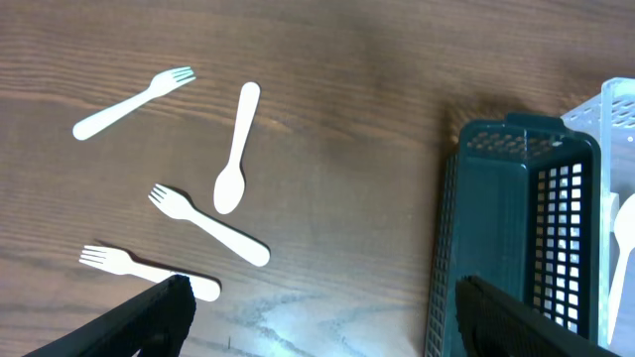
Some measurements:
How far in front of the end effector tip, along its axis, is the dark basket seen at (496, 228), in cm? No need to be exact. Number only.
24
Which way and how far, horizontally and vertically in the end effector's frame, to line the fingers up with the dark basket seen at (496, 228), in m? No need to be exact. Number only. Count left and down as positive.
(-0.20, 0.14)
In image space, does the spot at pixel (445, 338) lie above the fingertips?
no
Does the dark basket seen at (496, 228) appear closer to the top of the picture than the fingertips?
yes
